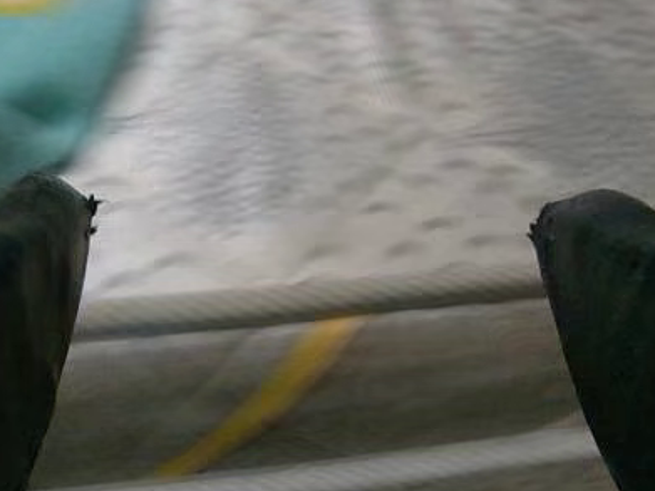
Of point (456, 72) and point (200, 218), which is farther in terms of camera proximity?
point (456, 72)

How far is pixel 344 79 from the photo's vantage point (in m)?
0.31

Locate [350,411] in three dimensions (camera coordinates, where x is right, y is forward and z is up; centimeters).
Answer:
(0.7, 24.6, -5.7)

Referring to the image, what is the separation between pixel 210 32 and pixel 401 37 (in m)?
0.09

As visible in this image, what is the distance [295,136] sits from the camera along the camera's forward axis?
0.28 m

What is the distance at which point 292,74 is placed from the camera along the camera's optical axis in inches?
12.06

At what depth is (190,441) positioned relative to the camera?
0.24m

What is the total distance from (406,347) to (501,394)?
44 millimetres

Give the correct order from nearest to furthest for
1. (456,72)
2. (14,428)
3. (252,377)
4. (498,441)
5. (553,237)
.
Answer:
1. (14,428)
2. (553,237)
3. (252,377)
4. (498,441)
5. (456,72)

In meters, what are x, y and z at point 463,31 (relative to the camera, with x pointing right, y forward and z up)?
(0.066, 0.337, 0.105)

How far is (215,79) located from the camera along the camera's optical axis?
0.982 ft

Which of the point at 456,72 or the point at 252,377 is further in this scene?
the point at 456,72

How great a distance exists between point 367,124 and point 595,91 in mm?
108

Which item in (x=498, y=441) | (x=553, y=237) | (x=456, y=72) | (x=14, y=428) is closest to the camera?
(x=14, y=428)

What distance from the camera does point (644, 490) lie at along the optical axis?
0.274 ft

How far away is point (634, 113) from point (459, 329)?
0.14 m

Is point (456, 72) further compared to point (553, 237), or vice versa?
point (456, 72)

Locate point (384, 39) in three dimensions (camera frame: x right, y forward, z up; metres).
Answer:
(0.027, 0.327, 0.099)

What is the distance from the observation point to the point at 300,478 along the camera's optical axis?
0.26 m

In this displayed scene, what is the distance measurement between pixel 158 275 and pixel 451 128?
138mm

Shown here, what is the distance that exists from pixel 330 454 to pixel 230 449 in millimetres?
38

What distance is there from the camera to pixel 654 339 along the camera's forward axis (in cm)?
7.8

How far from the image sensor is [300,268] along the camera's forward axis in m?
0.24
